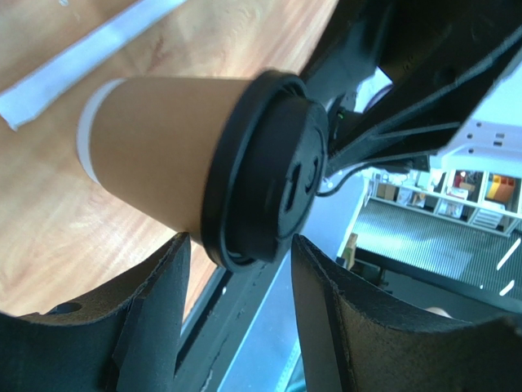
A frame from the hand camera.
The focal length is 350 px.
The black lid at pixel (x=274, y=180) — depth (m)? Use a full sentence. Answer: In this image, the depth of the black lid at pixel (x=274, y=180) is roughly 0.12 metres.
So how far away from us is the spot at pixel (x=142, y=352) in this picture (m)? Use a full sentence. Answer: The depth of the spot at pixel (x=142, y=352) is 0.07 metres.
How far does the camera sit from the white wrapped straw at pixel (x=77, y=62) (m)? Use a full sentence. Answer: The z-distance from the camera to the white wrapped straw at pixel (x=77, y=62) is 0.16 metres.
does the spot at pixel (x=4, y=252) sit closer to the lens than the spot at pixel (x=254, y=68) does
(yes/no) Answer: yes
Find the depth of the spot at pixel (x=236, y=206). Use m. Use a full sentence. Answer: Looking through the camera, the spot at pixel (x=236, y=206) is about 0.13 metres away.
